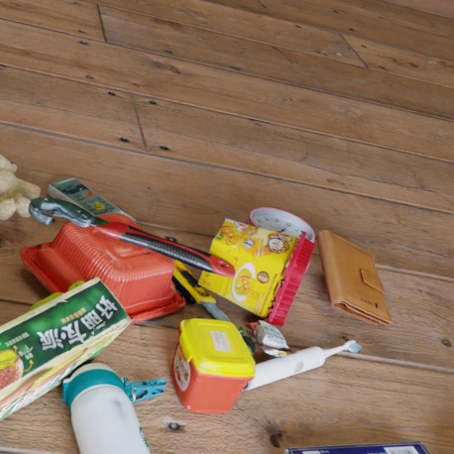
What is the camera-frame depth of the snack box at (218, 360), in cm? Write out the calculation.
Edges: (213, 319), (213, 414)
Actual size across the view ≈ 10.7 cm
Apparent size = 414 − 319 = 95 px
Focal length ≈ 910 px
Depth = focal length × actual size ÷ apparent size = 910 × 10.7 ÷ 95 = 102.5 cm
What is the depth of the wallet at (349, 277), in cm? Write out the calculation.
Edges: (318, 232), (389, 323)
Actual size across the view ≈ 16.4 cm
Apparent size = √((389 − 318)² + (323 − 232)²) = 115 px
Depth = focal length × actual size ÷ apparent size = 910 × 16.4 ÷ 115 = 129.8 cm
